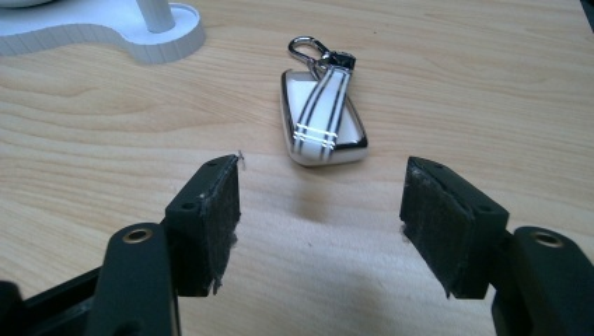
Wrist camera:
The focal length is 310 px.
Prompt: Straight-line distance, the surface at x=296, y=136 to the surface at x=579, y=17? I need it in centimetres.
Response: 27.8cm.

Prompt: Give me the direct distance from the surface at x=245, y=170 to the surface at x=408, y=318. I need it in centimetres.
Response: 10.1cm.

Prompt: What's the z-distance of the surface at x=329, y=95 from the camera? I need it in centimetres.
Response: 14.2cm.

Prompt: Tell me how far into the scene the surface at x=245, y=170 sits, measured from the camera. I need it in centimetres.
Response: 16.2cm.

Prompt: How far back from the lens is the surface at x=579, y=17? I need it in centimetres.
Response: 24.4cm.

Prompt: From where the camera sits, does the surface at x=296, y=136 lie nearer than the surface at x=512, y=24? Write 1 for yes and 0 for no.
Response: 1

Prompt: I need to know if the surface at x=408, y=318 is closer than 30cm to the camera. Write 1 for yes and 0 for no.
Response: 1

